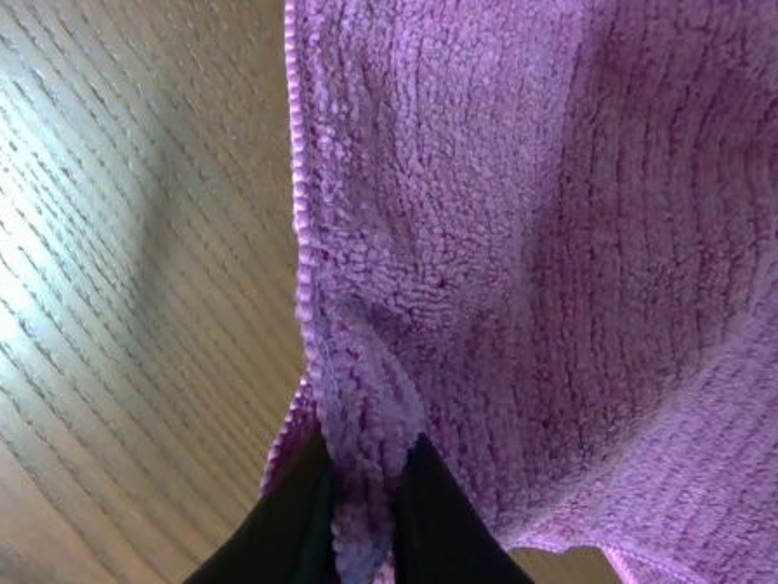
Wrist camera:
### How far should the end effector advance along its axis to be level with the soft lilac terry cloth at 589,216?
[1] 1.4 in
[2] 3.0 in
[2] 3.0 in

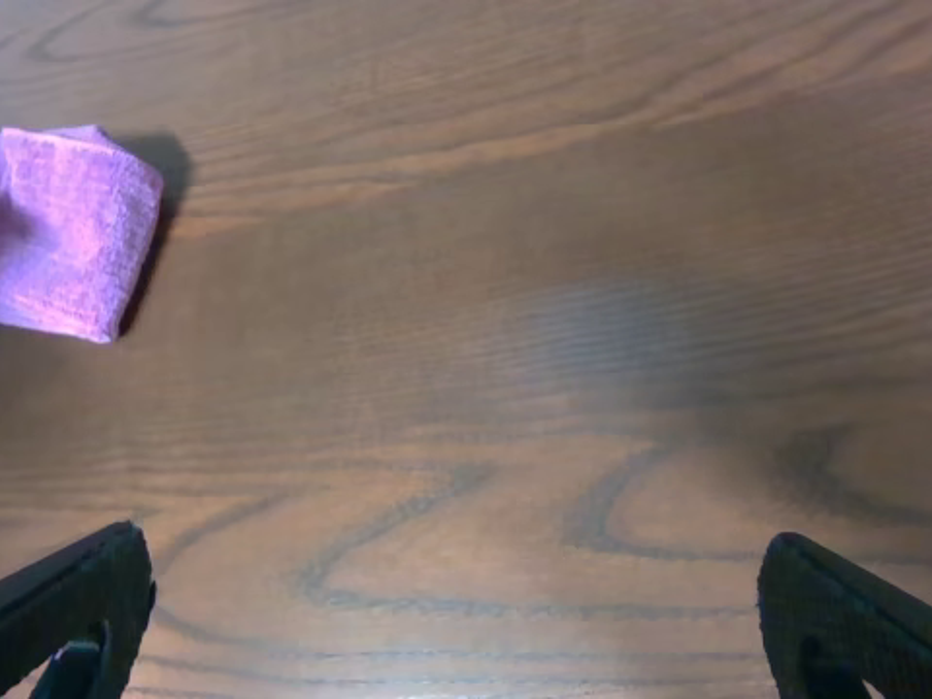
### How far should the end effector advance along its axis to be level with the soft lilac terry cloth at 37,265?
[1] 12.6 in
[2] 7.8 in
[1] 12.6 in

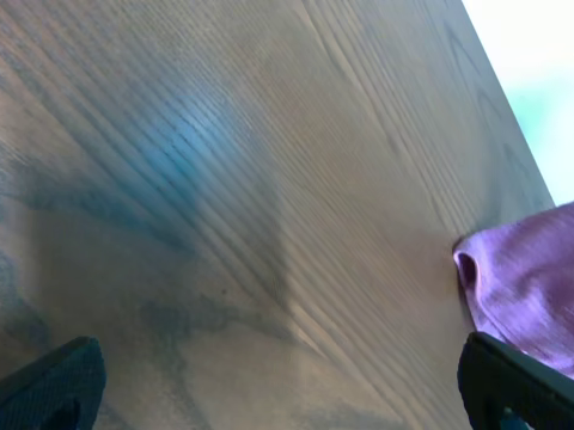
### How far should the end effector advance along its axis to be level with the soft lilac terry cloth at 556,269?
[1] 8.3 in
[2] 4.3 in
[1] 8.3 in

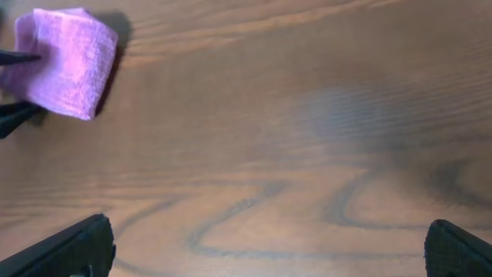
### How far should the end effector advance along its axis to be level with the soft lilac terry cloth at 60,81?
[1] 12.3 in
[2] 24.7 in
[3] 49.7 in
[1] 12.3 in

